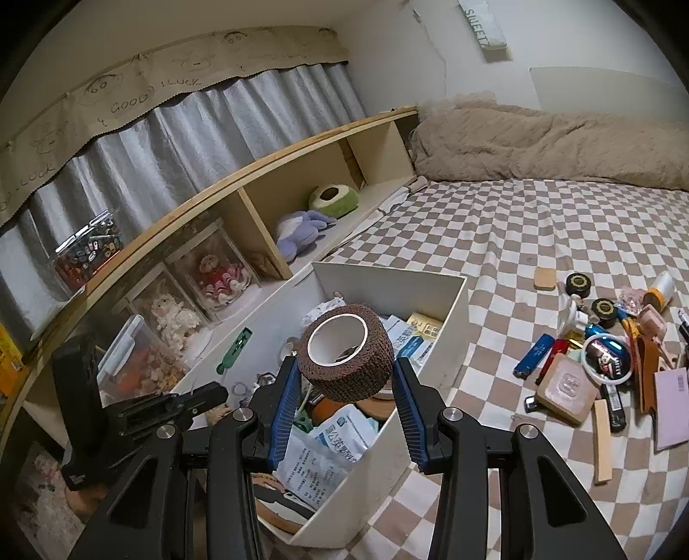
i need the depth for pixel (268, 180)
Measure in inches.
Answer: 31.5
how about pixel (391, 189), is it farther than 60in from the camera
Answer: nope
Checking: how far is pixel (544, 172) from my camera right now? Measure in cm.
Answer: 62.1
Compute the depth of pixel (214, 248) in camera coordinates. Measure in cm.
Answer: 60.0
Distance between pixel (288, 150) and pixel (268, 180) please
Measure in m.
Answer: 0.263
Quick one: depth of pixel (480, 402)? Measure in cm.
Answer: 26.7
